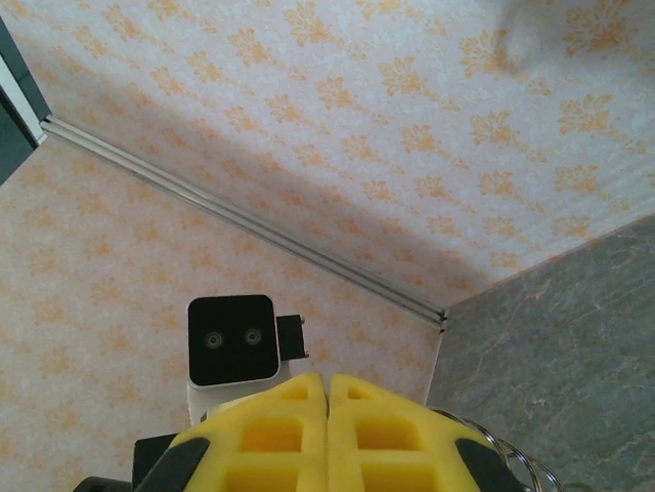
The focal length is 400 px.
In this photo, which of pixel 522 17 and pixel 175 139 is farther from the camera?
pixel 175 139

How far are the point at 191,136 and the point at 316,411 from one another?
725 mm

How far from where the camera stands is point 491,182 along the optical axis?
54.2cm

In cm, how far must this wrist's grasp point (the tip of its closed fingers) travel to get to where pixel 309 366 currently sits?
75.9

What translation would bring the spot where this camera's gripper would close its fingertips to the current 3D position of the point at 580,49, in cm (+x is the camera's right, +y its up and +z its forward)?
(22.9, 21.3, 27.1)

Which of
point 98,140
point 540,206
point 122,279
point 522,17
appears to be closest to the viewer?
point 522,17

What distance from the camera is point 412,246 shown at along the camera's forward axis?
0.753 metres

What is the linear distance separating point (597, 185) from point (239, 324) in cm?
47.8

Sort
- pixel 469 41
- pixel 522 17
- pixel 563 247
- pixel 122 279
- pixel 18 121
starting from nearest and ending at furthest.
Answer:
pixel 522 17
pixel 469 41
pixel 563 247
pixel 122 279
pixel 18 121

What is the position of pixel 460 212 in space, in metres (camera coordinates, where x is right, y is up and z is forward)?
(0.199, 0.046, 0.619)

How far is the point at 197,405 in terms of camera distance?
0.177m

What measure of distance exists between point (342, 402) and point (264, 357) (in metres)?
0.120

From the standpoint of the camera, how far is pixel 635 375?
405 mm

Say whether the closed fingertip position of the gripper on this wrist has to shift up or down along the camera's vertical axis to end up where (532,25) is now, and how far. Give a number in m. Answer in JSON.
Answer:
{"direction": "up", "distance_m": 0.234}

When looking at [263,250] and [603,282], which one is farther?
[263,250]

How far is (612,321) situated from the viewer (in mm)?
460

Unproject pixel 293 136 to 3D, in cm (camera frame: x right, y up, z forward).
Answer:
(-5.9, 16.3, 61.6)

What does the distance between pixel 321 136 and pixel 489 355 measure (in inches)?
17.32

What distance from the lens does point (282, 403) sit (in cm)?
7.5

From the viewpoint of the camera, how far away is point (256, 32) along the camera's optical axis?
0.480 m

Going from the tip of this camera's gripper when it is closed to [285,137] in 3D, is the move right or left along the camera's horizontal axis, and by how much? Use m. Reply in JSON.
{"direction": "left", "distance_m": 0.073}

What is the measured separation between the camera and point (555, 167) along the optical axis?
482 mm

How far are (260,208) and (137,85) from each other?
1.041 feet

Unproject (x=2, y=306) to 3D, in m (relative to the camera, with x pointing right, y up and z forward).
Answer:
(-0.584, -0.114, 0.704)

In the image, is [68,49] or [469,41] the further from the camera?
[68,49]

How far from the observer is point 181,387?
2.419 ft

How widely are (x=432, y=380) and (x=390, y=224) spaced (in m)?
0.324
